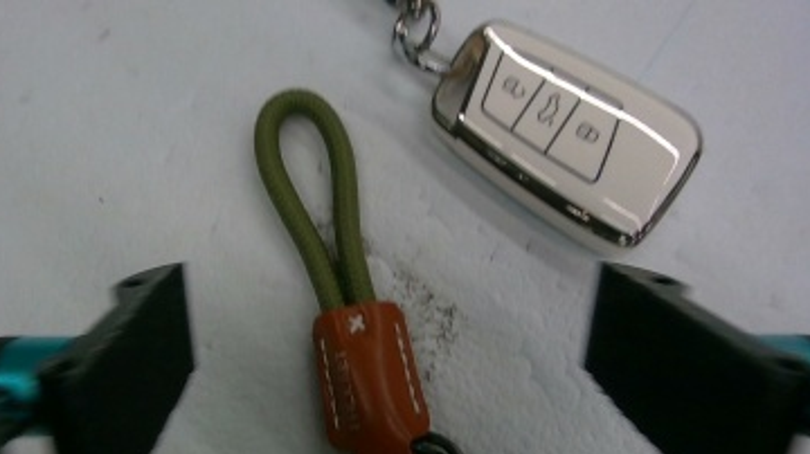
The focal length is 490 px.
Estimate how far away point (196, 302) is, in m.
0.135
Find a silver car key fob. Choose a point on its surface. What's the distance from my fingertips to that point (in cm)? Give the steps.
Where the fingertips would meet: at (375, 306), depth ≈ 11.2 cm
Silver car key fob: at (568, 129), depth ≈ 12.3 cm
Forward = object depth - fingertip depth = 12.3 - 11.2 = 1.1 cm
Right of the fingertips ≈ 5.0 cm
Down from the fingertips ≈ -4.4 cm
Total distance = sqrt(forward^2 + right^2 + down^2) = sqrt(1.1^2 + 5.0^2 + (-4.4)^2) = 6.8 cm
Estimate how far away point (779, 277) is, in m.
0.125
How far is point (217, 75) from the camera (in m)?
0.153
